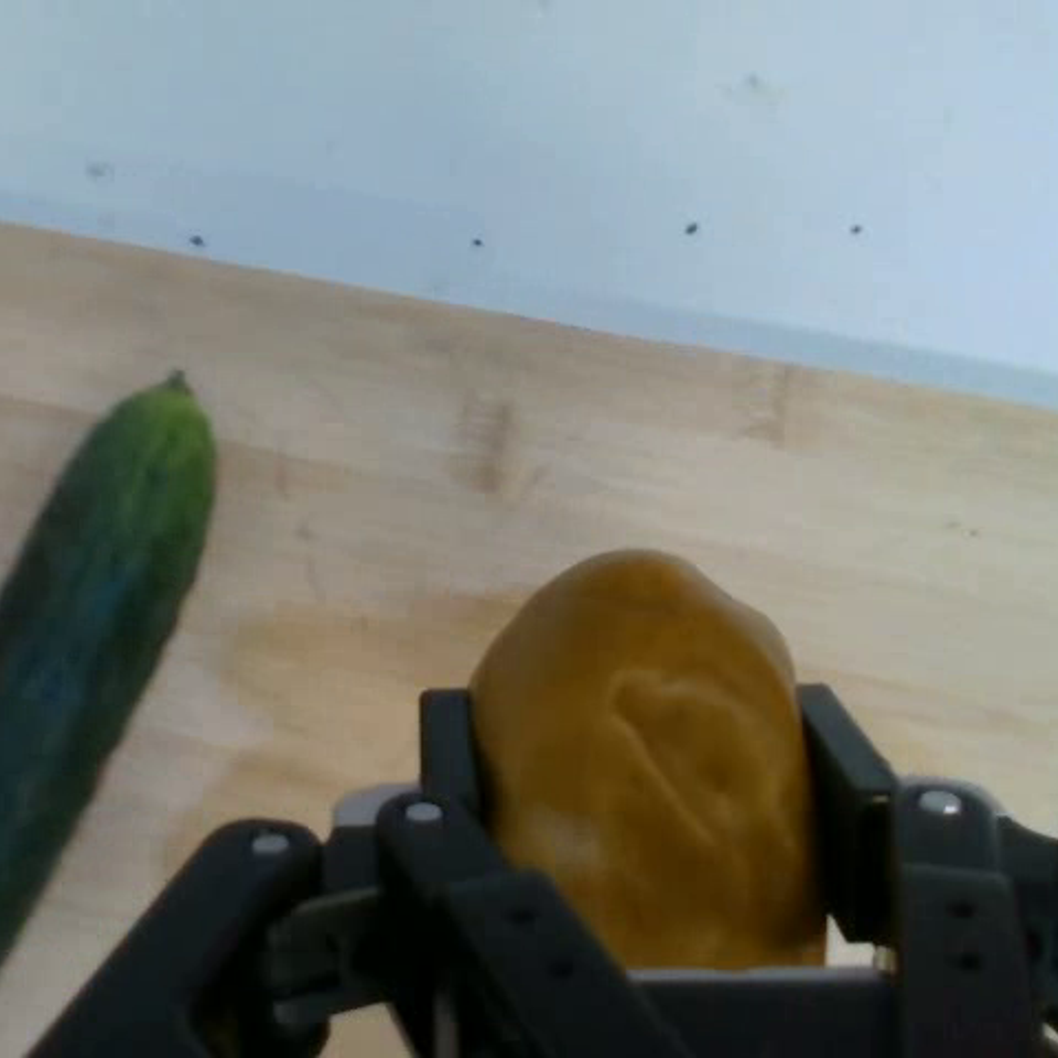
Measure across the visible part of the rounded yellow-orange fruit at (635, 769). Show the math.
Real span ≈ 3.7 cm
Endpoints: (492, 790), (806, 745)
Span in pixels = sqrt((806 - 492)^2 + (790 - 745)^2) = 317 px
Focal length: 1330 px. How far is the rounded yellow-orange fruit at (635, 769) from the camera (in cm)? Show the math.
Distance from the camera = focal length * real span / span in pixels = 1330 * 3.7 / 317 = 15.5 cm
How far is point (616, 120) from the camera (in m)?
0.340
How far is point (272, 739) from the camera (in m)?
0.320
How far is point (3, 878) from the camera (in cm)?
29.2
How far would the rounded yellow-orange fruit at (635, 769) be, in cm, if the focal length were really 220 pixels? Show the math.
Distance from the camera = focal length * real span / span in pixels = 220 * 3.7 / 317 = 2.6 cm
